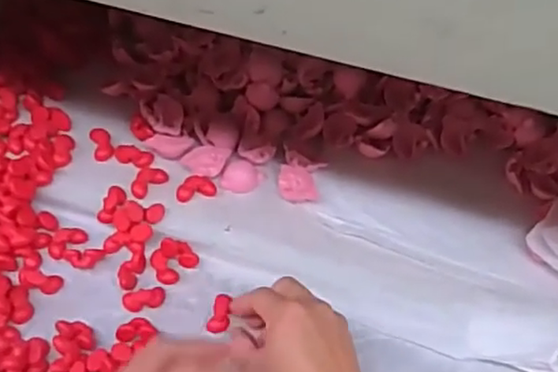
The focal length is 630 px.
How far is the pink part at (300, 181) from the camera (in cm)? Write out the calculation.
Opposite edges: (277, 185), (316, 185)
Real size ~ 3.1 cm
Size in the image = 316 - 277 = 39 px
Depth = focal length * real size / size in the image = 630 * 3.1 / 39 = 50.1 cm
